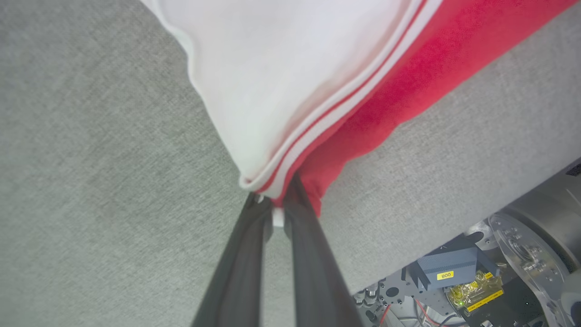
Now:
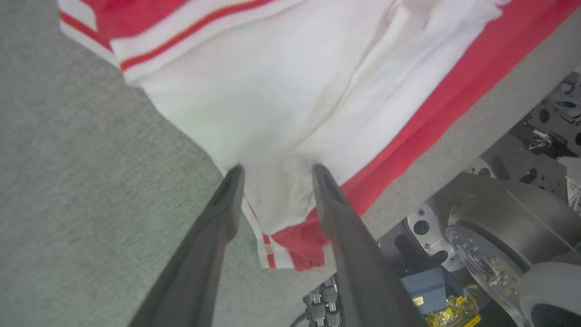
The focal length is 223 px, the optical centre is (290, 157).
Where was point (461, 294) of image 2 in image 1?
[491, 272]
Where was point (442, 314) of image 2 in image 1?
[467, 286]
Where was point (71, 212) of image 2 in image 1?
[204, 228]
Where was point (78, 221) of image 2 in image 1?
[210, 235]
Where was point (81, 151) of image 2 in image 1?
[216, 180]
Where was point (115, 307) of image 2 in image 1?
hidden
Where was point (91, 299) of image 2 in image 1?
hidden
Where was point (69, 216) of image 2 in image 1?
[202, 231]
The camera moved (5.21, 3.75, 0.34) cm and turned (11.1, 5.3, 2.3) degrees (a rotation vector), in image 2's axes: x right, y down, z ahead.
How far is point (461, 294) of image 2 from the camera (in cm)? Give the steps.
Match in image 1: (491, 272)
Lens distortion: too large to triangulate
Estimated depth ≈ 46.0 cm
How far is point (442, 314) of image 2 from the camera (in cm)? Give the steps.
Match in image 1: (467, 286)
Lens distortion: too large to triangulate
Estimated depth ≈ 48.3 cm
